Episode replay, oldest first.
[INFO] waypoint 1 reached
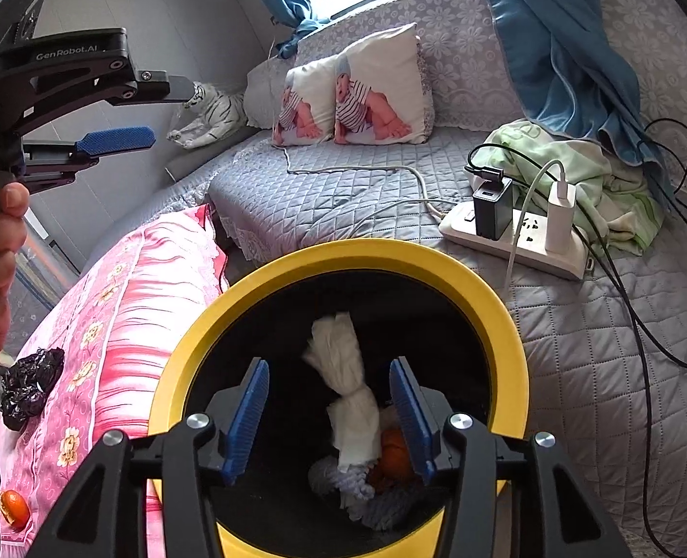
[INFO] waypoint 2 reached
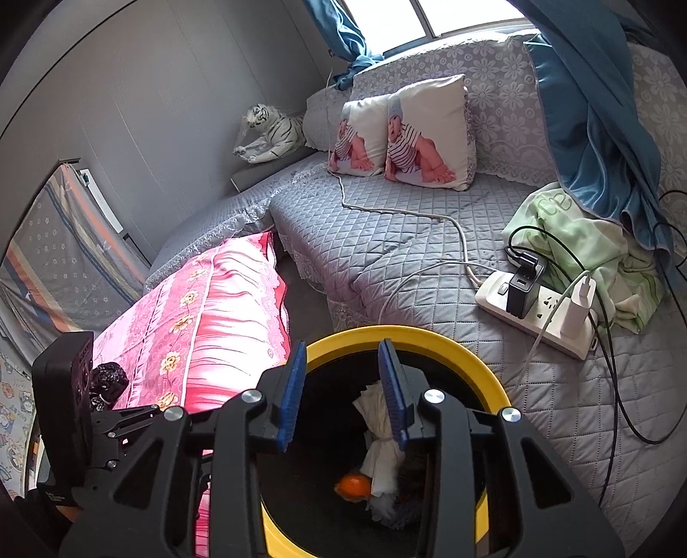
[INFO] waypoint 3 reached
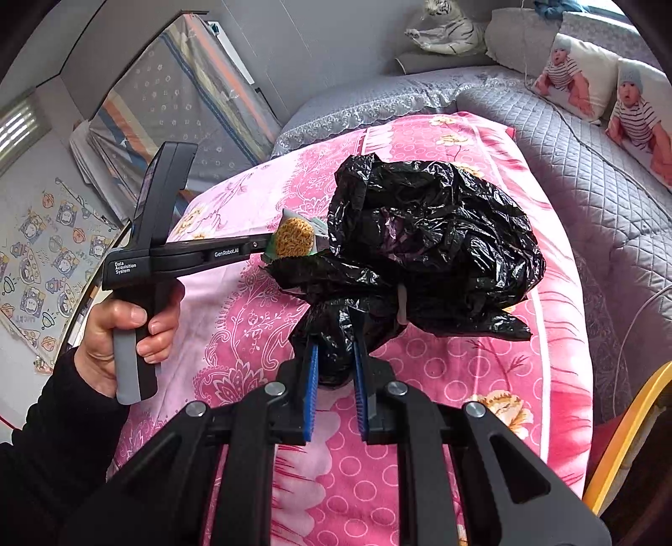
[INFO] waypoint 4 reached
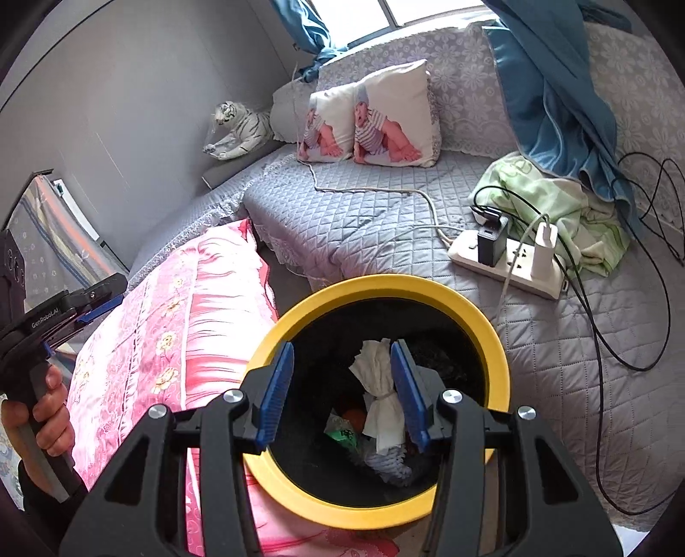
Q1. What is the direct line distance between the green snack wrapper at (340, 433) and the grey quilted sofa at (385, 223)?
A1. Approximately 17.1 inches.

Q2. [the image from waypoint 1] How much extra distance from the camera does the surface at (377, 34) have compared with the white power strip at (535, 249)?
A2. Approximately 15.3 inches.

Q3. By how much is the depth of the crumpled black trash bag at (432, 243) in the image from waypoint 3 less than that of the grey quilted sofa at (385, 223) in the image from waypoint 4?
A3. 18.8 inches.

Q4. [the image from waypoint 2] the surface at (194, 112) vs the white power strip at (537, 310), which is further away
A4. The surface at (194, 112).

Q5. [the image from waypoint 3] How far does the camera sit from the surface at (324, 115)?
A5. Approximately 45.7 inches.

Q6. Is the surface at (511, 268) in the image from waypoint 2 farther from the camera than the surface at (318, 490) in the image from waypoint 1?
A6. Yes.

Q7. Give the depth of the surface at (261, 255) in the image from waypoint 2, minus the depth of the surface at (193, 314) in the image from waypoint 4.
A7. 11.0 inches.

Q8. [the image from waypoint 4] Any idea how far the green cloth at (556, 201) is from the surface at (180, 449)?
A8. Approximately 20.8 inches.

